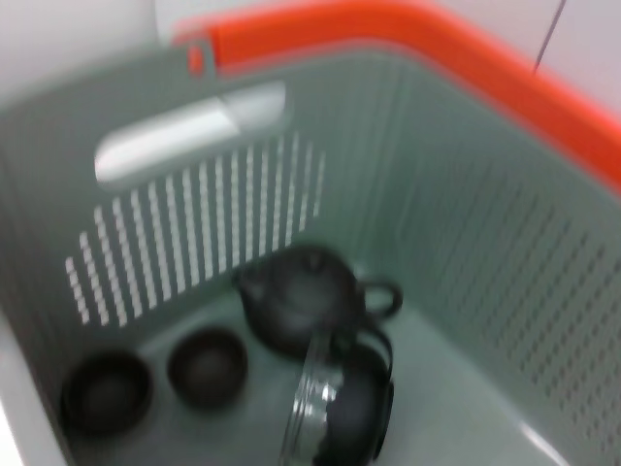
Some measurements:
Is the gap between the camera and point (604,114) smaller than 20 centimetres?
No
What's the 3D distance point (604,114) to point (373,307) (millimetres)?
About 204 millimetres
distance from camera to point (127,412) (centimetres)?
About 34.2 centimetres
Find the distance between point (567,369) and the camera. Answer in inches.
About 13.3 inches
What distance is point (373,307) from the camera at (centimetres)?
About 41.9 centimetres
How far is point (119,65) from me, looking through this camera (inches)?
About 10.0 inches
